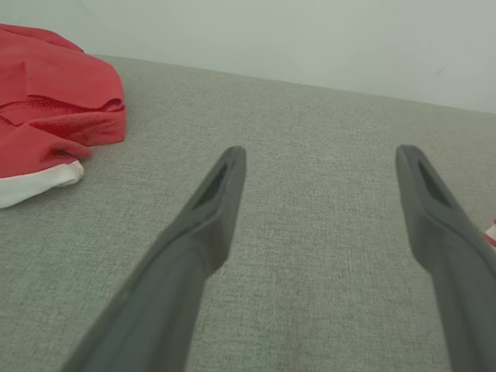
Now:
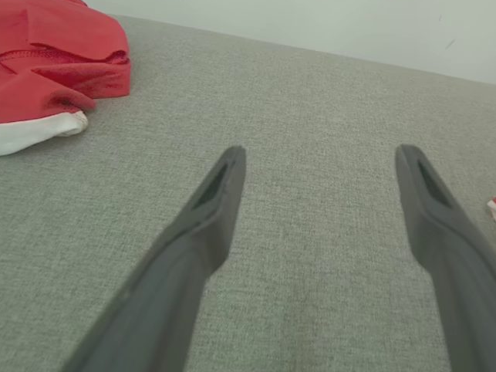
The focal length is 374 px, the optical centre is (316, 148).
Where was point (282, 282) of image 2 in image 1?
[276, 330]
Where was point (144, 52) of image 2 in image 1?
[139, 95]
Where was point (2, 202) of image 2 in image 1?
[0, 256]
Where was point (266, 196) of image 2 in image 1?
[259, 241]
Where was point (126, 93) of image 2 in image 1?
[121, 139]
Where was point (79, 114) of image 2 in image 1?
[76, 164]
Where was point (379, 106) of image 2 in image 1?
[370, 142]
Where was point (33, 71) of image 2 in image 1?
[31, 125]
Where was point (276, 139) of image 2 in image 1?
[269, 181]
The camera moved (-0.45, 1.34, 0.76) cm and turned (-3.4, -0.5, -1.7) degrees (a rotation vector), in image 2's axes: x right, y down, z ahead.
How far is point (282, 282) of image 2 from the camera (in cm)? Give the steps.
Same point in image 1: (276, 330)
Lens distortion: small
With the camera's turn undone = (276, 330) rotated by (3.4, 0.5, 1.7) degrees = (275, 302)
Shift in y = 302 - 282 = 20 px
Pixels from centre = 302 - 148 = 154 px
Depth = (focal length * move down - pixels from centre * move ahead) / shift = (374 * 1.34 - 154 * 0.76) / 20 = (501.16 - 117.04) / 20 = 384.12 / 20 = 19.2 cm
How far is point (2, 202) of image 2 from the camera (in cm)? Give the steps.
Same point in image 1: (0, 256)
Lens distortion: too large to triangulate
Depth ≈ 19.1 cm
